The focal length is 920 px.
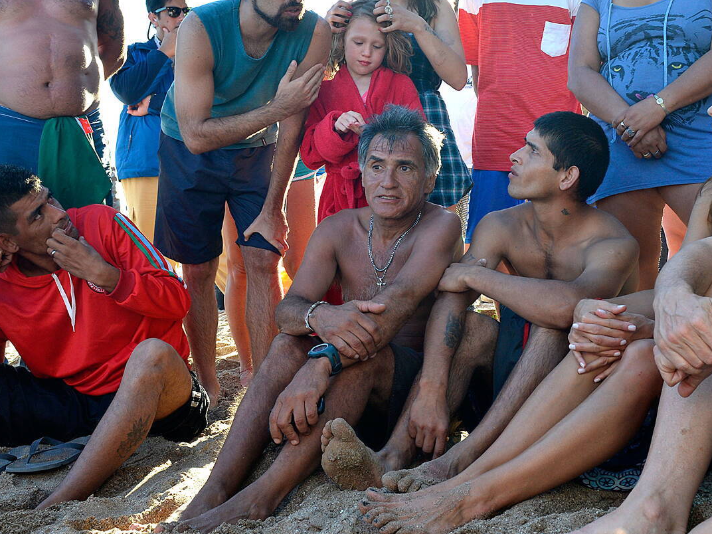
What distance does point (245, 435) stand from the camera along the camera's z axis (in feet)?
10.3

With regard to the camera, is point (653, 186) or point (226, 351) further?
point (226, 351)

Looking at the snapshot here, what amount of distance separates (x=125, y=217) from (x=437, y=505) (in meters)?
1.86

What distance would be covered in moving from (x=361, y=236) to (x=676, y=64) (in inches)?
55.6

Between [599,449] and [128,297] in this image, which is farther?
[128,297]

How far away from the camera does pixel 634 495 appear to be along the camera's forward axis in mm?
2175

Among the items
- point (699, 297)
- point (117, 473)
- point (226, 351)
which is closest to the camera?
point (699, 297)

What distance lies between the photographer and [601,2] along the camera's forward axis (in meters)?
3.76

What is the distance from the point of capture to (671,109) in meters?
3.42

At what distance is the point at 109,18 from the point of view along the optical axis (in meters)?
4.49

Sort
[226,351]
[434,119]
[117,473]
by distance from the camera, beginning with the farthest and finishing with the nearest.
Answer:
[226,351] > [434,119] > [117,473]

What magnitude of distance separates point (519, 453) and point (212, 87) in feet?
7.43

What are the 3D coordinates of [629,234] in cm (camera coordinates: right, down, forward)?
(102, -12, 338)

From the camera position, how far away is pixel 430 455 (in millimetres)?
3060

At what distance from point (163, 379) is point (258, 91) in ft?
4.86

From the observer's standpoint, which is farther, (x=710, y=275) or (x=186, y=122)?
(x=186, y=122)

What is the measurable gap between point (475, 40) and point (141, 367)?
7.63 feet

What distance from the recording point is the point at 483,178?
13.9ft

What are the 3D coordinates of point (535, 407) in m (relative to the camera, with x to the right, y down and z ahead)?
(0.52, 0.40, 2.63)

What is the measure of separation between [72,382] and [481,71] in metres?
2.26

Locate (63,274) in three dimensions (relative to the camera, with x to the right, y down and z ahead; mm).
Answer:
(-1105, 25, 3618)

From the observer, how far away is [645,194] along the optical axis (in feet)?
11.9

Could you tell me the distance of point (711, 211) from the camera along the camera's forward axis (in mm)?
2832
